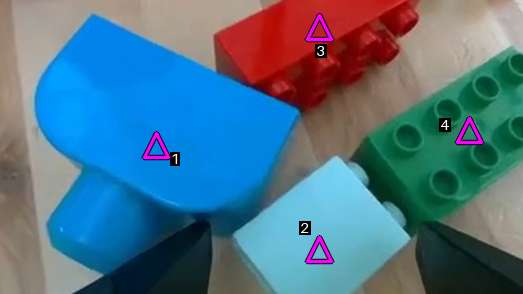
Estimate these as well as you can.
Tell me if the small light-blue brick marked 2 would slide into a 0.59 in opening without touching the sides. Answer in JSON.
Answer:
{"answer": false}
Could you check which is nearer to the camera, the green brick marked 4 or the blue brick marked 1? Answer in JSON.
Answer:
{"answer": "blue brick"}
